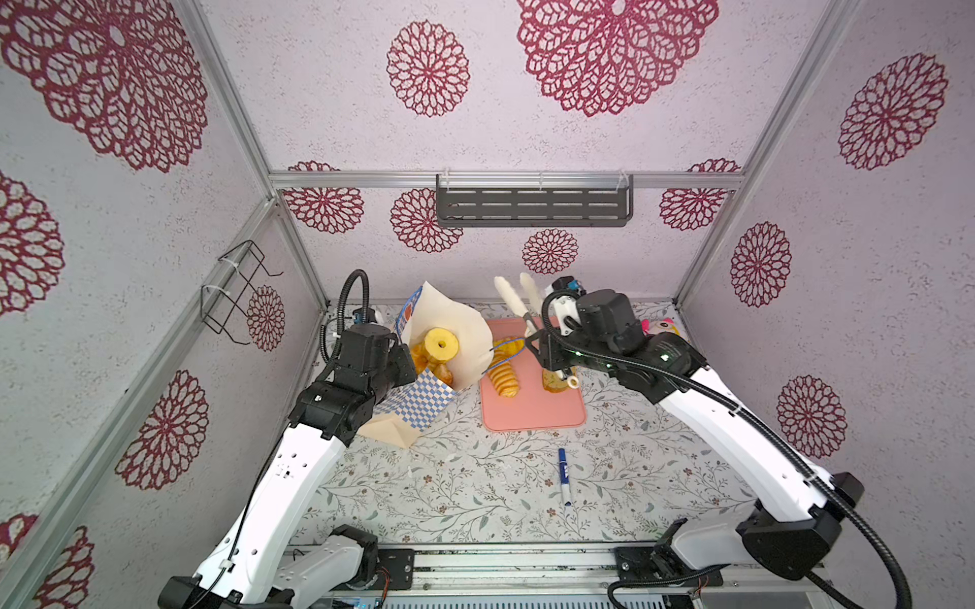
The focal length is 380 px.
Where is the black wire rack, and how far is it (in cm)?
(238, 269), 80.1 cm
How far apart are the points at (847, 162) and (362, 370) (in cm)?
94.7
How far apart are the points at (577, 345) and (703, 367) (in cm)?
17.1
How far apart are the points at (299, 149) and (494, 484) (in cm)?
91.5
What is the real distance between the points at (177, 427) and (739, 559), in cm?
94.6
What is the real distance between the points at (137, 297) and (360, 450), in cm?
52.7
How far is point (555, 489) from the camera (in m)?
0.860
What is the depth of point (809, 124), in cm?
79.9
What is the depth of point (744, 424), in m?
0.430
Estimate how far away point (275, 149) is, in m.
0.904
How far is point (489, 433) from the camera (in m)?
0.945
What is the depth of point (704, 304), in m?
1.189
